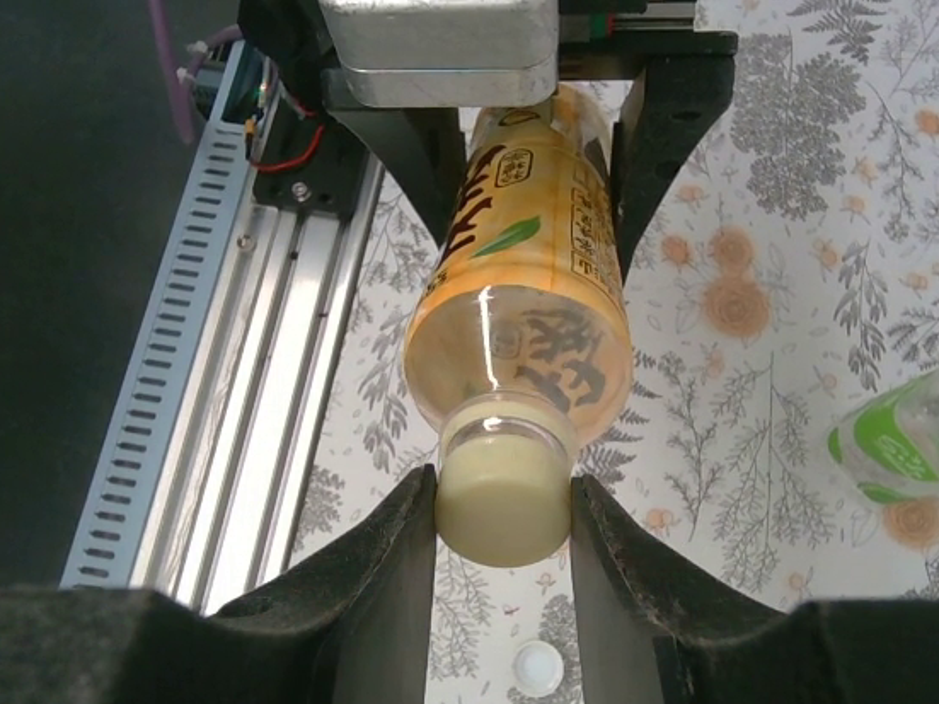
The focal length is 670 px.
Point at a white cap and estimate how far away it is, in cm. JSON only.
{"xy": [539, 669], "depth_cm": 39.2}
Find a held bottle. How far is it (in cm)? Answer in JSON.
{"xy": [522, 321], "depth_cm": 15.8}
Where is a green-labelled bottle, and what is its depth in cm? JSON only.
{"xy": [919, 432], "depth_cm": 32.5}
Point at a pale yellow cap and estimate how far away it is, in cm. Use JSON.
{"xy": [503, 500], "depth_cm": 14.0}
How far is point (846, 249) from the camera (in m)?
0.465
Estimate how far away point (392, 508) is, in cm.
11.8
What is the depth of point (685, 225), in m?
0.466
